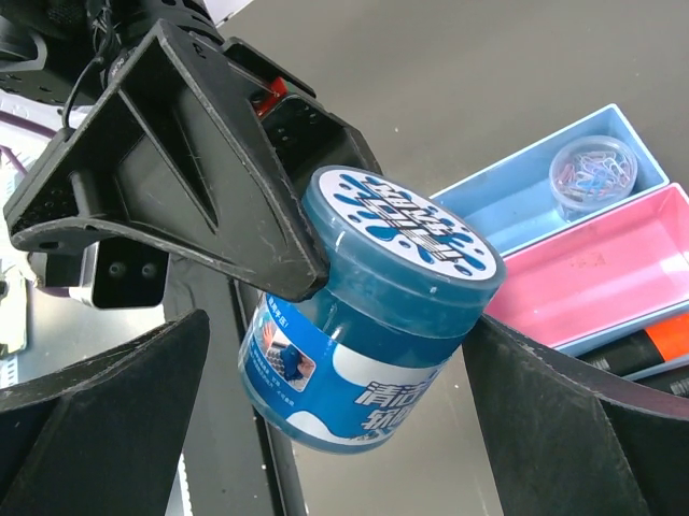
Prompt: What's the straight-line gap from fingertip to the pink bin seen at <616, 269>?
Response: 30.3cm

